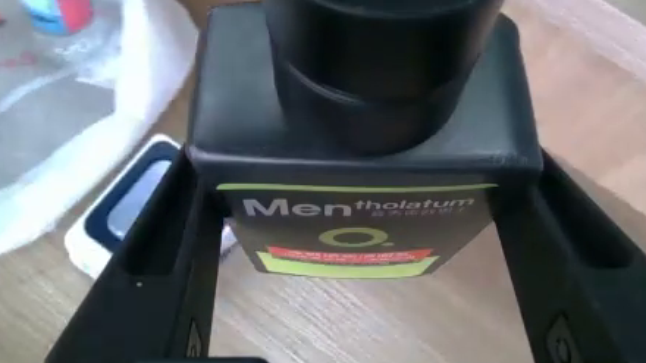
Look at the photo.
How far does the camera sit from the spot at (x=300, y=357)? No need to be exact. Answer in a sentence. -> The distance from the camera to the spot at (x=300, y=357) is 36 cm.
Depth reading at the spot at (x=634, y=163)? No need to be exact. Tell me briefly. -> The spot at (x=634, y=163) is at a depth of 43 cm.
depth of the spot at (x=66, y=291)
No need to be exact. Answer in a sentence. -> Looking through the camera, the spot at (x=66, y=291) is about 34 cm away.
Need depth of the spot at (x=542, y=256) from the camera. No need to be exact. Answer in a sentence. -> The distance between the camera and the spot at (x=542, y=256) comes out to 9 cm.
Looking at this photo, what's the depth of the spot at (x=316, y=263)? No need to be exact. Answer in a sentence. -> The distance from the camera to the spot at (x=316, y=263) is 14 cm.
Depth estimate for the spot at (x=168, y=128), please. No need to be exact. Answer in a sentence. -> In camera coordinates, the spot at (x=168, y=128) has a depth of 40 cm.
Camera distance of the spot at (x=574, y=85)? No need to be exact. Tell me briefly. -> The spot at (x=574, y=85) sits 41 cm from the camera.
